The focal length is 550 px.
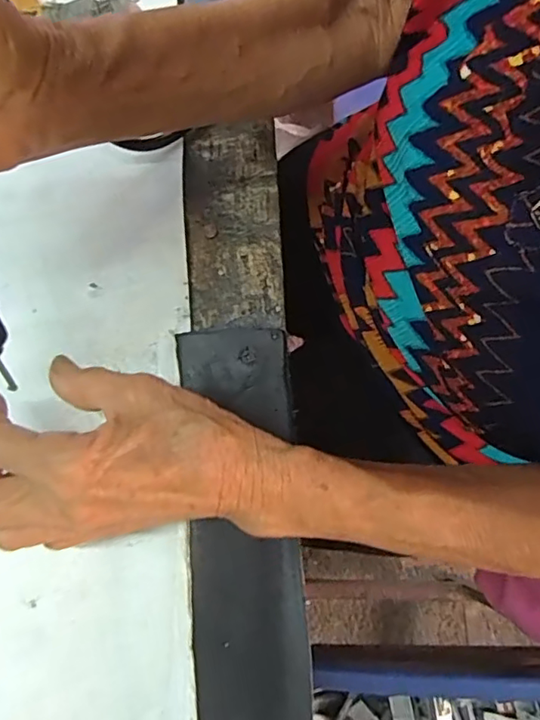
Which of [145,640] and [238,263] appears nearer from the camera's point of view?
[145,640]

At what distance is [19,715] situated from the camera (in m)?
0.254

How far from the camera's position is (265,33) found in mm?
245

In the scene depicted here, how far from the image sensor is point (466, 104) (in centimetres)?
23.1

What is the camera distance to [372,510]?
230 mm

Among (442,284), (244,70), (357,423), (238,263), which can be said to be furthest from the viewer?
(357,423)

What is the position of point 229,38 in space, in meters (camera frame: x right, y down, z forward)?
(-0.018, -0.137, 0.234)

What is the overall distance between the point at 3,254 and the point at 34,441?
141 mm

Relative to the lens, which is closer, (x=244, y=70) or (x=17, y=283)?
(x=244, y=70)

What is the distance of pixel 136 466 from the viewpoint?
212mm

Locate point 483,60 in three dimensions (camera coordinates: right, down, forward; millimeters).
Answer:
(84, -118, 216)

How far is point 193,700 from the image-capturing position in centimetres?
24.2

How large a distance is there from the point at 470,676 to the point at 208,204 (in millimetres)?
337

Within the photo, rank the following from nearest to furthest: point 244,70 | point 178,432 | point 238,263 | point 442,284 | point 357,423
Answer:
point 178,432
point 244,70
point 442,284
point 238,263
point 357,423

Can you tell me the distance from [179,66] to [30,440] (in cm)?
16.0

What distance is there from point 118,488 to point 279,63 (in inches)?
8.05

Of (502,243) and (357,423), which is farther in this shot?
(357,423)

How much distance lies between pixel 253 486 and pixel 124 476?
51mm

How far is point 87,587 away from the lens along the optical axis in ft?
0.876

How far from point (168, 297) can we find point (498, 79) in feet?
0.599

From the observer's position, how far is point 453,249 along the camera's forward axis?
0.258m

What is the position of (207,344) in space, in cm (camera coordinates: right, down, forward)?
(-3.3, -0.8, 28.6)

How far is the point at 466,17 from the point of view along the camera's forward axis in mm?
239
